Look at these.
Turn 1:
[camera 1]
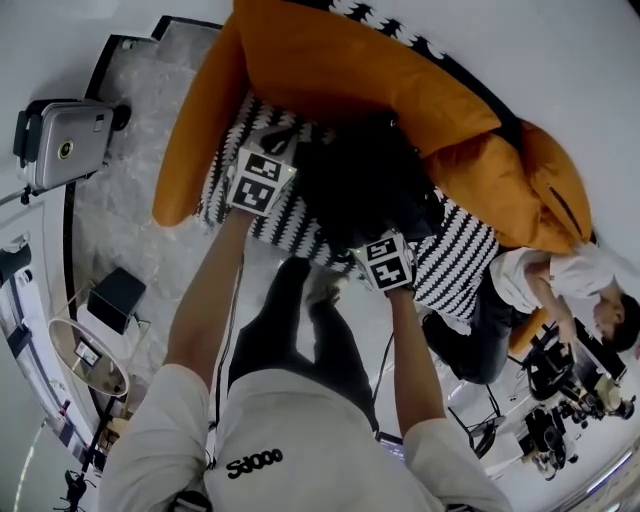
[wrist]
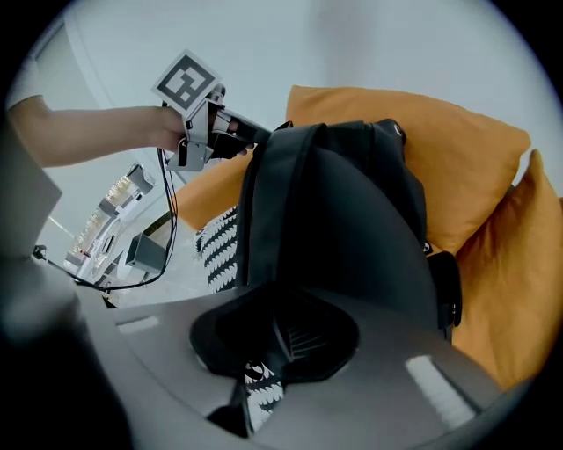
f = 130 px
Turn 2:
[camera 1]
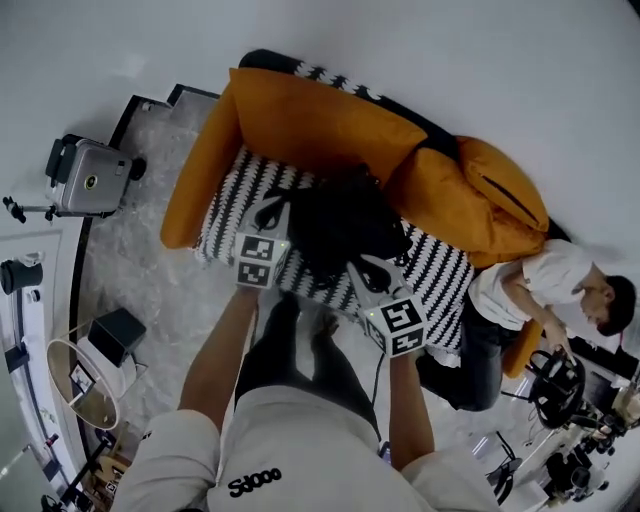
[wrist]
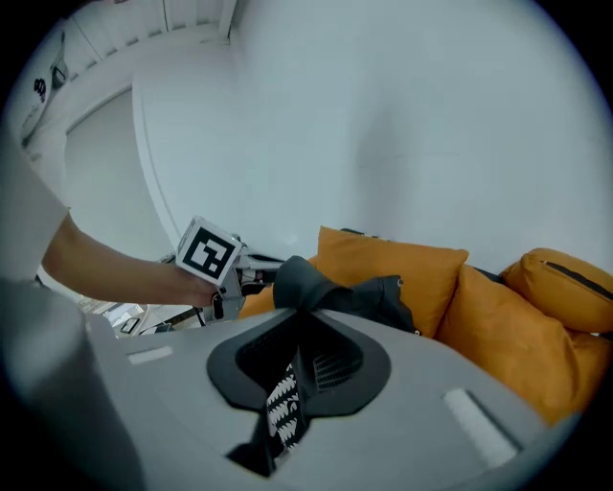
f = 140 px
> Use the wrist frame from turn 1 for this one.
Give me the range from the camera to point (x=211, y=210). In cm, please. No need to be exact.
47
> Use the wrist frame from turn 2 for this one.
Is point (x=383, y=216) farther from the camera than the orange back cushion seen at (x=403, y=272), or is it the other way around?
point (x=383, y=216)
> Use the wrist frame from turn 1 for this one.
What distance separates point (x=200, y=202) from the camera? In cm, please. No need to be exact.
44
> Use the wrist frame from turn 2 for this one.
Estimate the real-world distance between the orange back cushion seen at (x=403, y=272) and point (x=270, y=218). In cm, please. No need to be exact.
124
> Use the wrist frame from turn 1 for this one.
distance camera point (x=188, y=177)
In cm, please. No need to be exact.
105
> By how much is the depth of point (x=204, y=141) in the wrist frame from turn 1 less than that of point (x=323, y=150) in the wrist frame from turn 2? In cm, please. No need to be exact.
47
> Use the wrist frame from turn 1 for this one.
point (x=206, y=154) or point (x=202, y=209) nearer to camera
point (x=206, y=154)
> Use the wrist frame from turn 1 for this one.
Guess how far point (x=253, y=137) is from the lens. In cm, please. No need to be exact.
18
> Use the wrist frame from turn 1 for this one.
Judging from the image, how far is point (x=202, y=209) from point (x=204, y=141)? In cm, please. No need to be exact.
37
